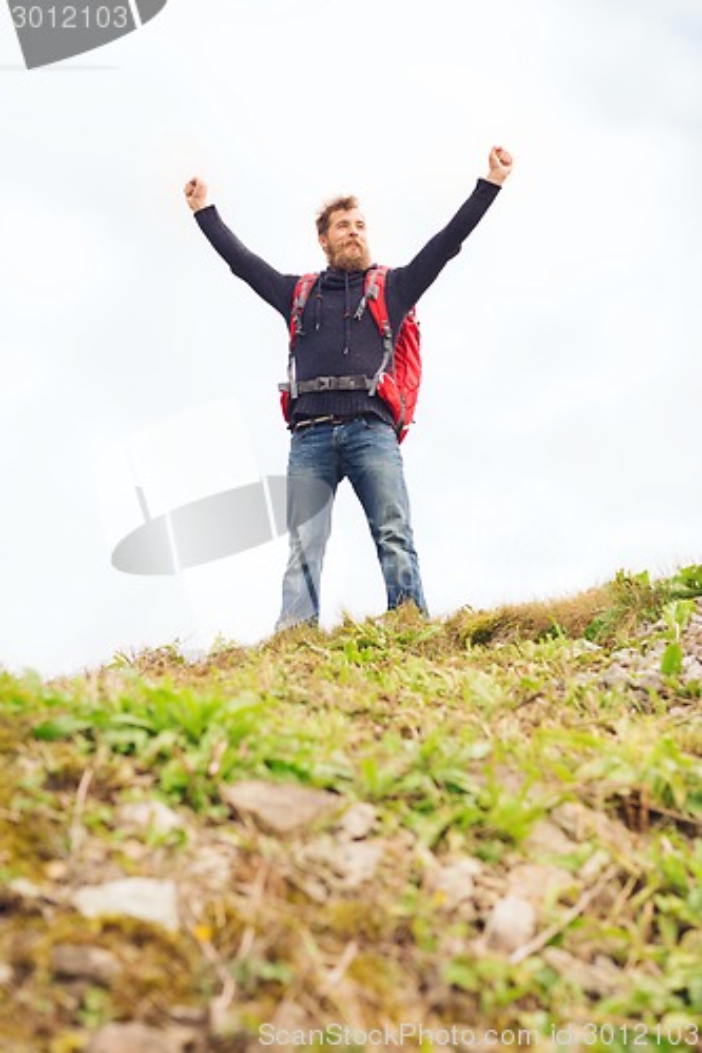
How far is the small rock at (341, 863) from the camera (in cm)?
315.0
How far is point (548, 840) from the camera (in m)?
3.553
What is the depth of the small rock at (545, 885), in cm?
335.4
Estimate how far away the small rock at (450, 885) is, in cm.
318.9
